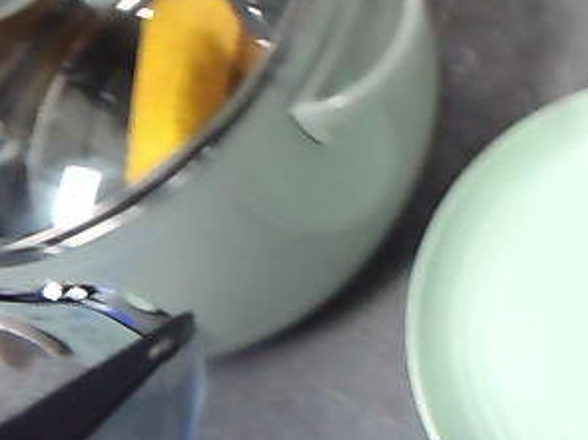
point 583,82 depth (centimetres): 41.6
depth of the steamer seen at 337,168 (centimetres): 35.6
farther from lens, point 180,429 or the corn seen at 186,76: corn seen at 186,76
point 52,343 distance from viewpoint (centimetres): 38.4
